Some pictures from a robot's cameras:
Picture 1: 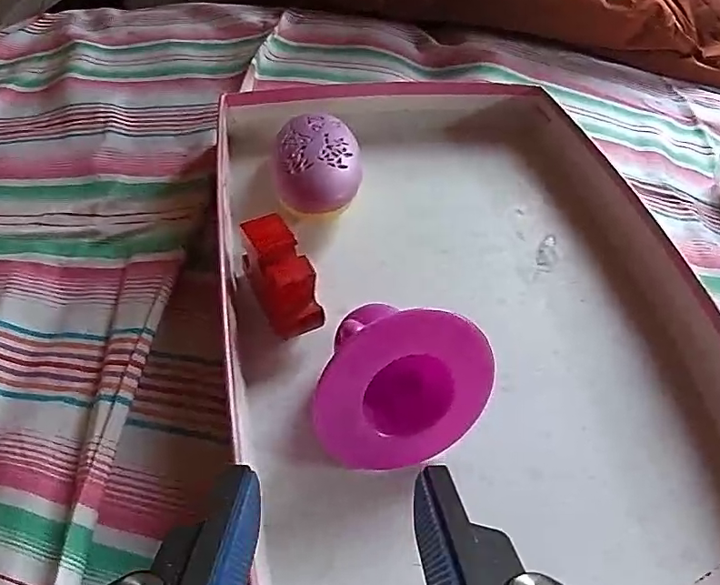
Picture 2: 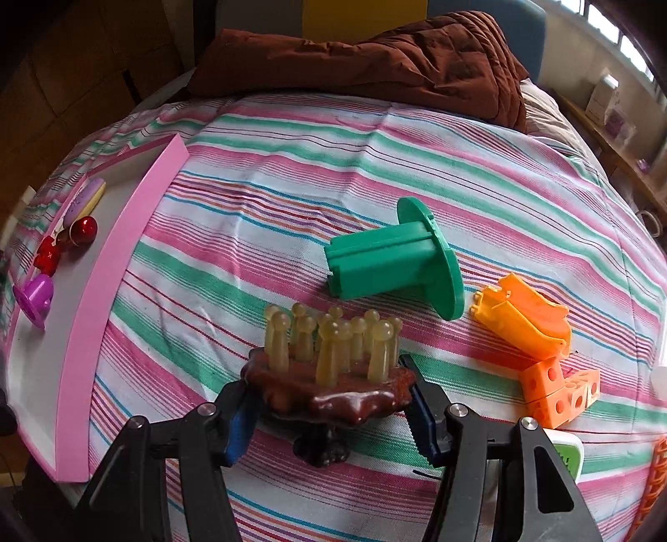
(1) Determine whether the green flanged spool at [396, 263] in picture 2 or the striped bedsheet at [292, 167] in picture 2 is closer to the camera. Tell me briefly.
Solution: The green flanged spool is closest.
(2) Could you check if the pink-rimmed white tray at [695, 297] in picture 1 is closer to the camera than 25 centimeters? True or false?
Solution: True.
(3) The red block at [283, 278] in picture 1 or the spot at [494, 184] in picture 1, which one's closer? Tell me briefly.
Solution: Closer: the red block at [283, 278] in picture 1
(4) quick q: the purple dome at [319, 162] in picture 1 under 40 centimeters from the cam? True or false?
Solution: True.
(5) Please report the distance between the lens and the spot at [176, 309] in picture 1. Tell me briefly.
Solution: The camera is 21.0 centimeters from the spot at [176, 309] in picture 1.
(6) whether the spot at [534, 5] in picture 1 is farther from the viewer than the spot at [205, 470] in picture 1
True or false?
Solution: True.
